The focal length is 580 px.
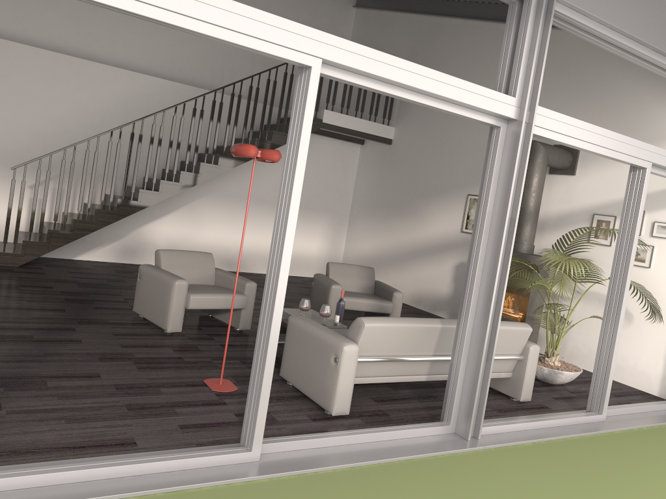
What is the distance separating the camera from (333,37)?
10.1ft

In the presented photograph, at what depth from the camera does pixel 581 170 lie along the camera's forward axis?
713cm

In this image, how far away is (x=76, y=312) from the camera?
5.74 metres

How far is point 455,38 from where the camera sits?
9.34 metres

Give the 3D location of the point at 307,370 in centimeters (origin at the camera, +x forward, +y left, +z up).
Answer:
(426, 19, -106)

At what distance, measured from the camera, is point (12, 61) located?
8.09m

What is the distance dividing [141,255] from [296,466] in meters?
6.89

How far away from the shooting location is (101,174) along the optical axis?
29.1ft

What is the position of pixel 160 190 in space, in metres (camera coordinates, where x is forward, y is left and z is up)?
(8.38, 2.51, 0.53)

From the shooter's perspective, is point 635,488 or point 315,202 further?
point 315,202

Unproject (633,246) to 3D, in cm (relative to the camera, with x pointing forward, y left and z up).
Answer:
(477, -249, -16)

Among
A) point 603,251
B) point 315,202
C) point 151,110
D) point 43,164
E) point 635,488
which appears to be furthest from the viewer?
point 315,202

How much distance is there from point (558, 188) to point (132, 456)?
6133 millimetres

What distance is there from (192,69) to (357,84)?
25.9ft

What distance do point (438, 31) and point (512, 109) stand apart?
6429 mm

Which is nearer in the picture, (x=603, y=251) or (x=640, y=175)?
(x=640, y=175)

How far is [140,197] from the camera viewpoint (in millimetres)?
8243

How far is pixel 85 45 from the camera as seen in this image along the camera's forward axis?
9447 mm

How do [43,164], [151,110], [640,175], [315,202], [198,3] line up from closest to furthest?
1. [198,3]
2. [640,175]
3. [43,164]
4. [151,110]
5. [315,202]

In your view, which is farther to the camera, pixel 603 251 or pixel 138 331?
pixel 603 251

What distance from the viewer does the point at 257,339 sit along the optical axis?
3192 millimetres

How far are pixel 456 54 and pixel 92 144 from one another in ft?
19.2

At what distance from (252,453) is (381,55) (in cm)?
230
